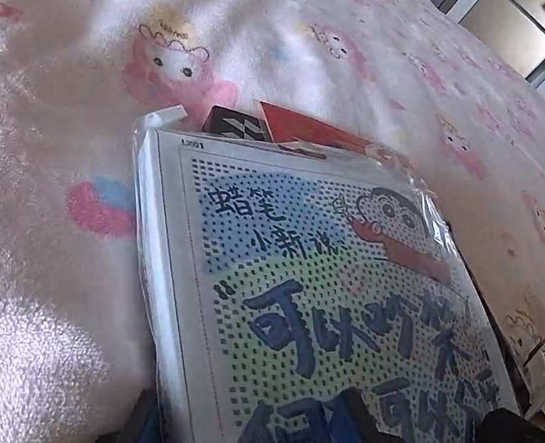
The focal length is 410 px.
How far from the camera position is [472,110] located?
1.742 ft

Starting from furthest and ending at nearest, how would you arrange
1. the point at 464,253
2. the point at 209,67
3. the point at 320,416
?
the point at 464,253
the point at 209,67
the point at 320,416

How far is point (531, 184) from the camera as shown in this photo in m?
0.49

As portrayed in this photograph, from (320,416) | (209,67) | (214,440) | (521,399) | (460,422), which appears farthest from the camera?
(209,67)

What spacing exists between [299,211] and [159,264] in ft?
0.22

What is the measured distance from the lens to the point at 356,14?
515 mm

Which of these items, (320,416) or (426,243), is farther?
(426,243)

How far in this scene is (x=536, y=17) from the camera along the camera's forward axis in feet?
4.87

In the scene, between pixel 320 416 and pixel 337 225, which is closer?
pixel 320 416

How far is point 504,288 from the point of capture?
0.32 m

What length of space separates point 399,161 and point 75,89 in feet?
0.77

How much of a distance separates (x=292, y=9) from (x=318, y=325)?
0.36 metres

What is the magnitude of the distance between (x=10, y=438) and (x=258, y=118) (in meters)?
0.20

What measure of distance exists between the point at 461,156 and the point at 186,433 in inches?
15.40

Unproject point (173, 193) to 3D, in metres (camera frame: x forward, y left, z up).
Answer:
(0.142, 0.035, 0.011)

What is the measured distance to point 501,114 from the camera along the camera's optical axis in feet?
2.10

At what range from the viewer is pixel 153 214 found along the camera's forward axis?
5.20 inches

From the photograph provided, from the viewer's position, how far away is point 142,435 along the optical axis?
8.2cm

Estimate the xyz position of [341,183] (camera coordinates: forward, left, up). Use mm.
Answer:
(192, -33, 19)

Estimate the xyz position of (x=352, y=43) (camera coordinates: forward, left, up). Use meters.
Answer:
(0.417, -0.089, 0.199)

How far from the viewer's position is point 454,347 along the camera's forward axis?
0.539ft

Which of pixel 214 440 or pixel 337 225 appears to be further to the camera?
pixel 337 225

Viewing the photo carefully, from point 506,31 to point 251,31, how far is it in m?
1.98
